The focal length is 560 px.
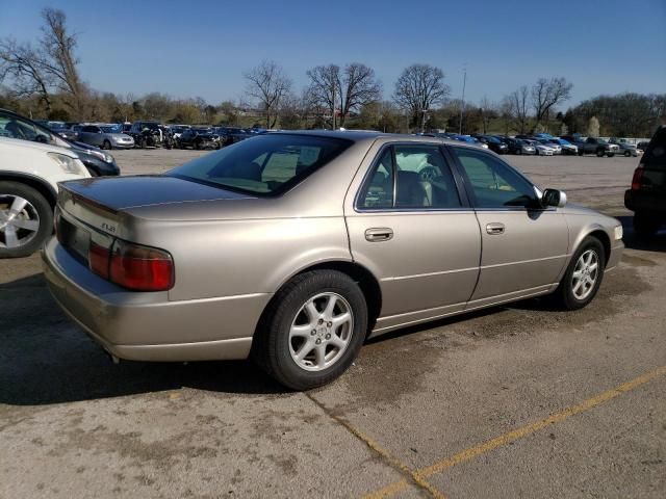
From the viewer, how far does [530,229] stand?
435 cm

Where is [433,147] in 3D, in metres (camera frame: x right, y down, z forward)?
(0.72, -0.73, 3.99)

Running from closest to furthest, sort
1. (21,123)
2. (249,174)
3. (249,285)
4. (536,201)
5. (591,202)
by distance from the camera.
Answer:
1. (249,285)
2. (249,174)
3. (536,201)
4. (21,123)
5. (591,202)

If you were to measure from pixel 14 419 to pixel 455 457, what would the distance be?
87.3 inches

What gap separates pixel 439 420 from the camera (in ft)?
10.0

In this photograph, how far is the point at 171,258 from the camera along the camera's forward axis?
2.68 m

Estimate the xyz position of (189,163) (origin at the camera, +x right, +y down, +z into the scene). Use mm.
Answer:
(-1057, -634, 4125)

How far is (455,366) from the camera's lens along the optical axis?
12.5 ft

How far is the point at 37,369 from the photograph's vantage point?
11.1ft

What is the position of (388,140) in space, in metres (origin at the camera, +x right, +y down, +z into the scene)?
(0.37, -0.72, 3.69)

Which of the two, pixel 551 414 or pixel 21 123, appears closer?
pixel 551 414

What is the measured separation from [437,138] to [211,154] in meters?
1.71

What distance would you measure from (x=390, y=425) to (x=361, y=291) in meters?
0.82

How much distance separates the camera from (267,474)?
2.51m

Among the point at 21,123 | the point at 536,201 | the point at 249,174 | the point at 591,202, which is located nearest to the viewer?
the point at 249,174

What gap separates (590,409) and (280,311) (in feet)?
6.25

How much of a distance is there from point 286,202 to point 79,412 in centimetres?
156

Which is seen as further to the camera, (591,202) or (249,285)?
(591,202)

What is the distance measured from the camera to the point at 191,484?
2400mm

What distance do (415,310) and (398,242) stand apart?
55 centimetres

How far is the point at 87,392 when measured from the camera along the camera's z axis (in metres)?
3.15

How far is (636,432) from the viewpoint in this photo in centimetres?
302
